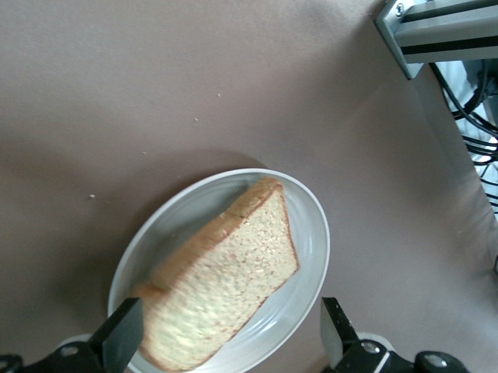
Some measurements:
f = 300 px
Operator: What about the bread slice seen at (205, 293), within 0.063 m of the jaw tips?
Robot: yes
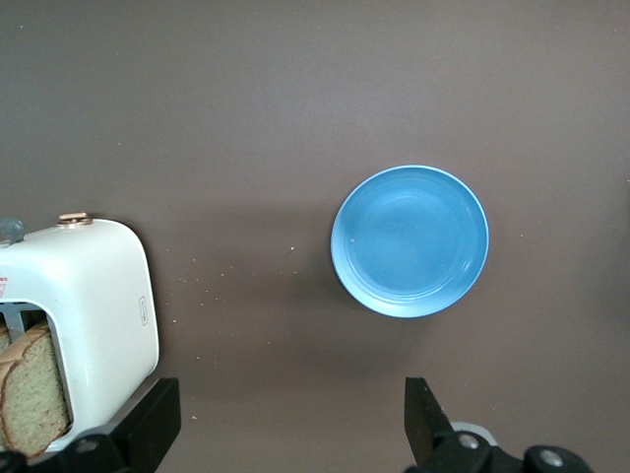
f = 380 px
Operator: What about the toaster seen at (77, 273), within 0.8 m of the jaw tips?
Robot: yes
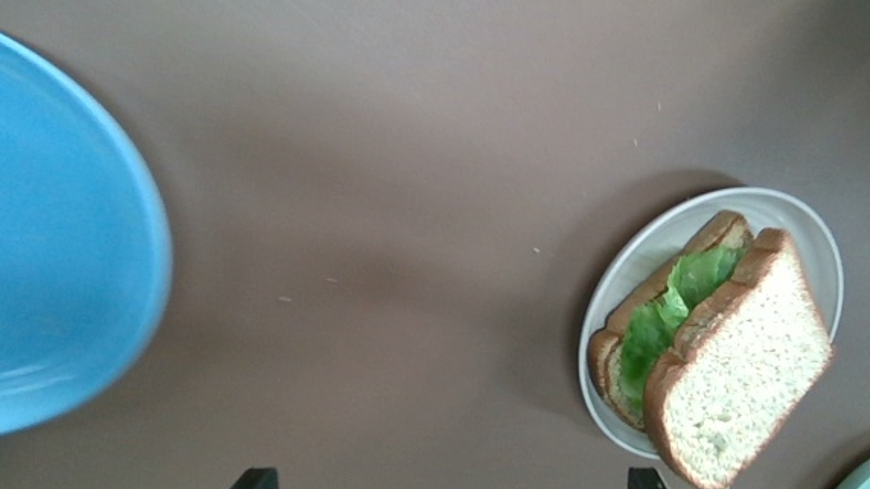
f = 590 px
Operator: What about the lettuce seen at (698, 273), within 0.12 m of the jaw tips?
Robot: no
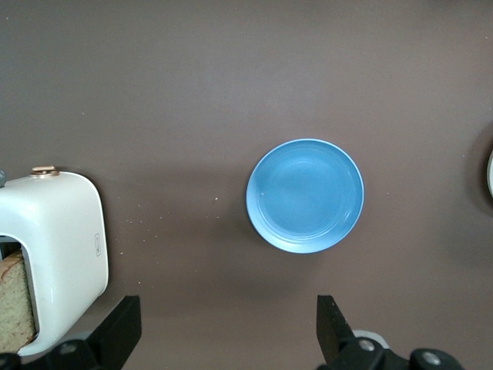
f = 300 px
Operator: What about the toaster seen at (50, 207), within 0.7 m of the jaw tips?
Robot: yes
